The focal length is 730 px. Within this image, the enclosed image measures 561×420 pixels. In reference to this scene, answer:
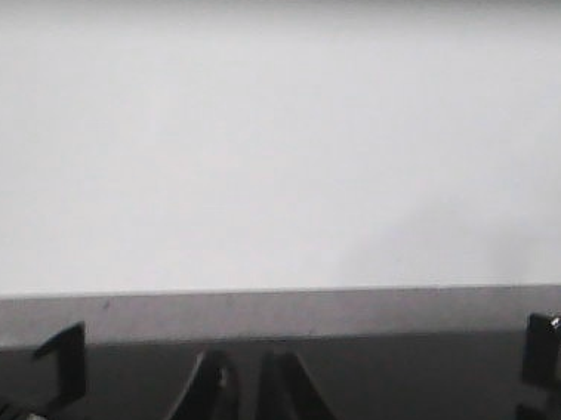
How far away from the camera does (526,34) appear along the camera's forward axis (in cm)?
61.5

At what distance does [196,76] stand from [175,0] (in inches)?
2.31

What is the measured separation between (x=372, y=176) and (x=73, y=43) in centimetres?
26.7

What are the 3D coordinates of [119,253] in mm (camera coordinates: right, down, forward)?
(-134, 36, 599)

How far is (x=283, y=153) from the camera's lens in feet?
1.978

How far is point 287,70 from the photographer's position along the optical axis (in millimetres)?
584

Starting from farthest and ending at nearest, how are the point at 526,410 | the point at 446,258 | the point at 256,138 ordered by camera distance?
the point at 446,258, the point at 256,138, the point at 526,410

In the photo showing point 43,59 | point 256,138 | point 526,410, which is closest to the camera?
point 526,410

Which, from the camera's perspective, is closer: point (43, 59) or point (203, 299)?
point (43, 59)

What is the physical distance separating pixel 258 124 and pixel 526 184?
0.812 feet

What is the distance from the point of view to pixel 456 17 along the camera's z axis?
59.9cm

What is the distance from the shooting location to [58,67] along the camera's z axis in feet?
1.767

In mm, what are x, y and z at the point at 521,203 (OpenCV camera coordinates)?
(214, -6, 661)

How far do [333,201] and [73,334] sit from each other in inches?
11.06

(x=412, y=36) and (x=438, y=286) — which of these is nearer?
(x=412, y=36)

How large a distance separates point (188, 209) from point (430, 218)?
0.213 meters

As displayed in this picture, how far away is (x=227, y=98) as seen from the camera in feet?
1.900

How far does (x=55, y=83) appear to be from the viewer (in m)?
0.542

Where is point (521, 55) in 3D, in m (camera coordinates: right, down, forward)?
(0.201, -0.129, 0.619)

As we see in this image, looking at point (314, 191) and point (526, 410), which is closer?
point (526, 410)

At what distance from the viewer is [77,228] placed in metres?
0.584

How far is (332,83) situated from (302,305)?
18.6 cm

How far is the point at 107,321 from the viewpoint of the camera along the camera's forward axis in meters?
0.561
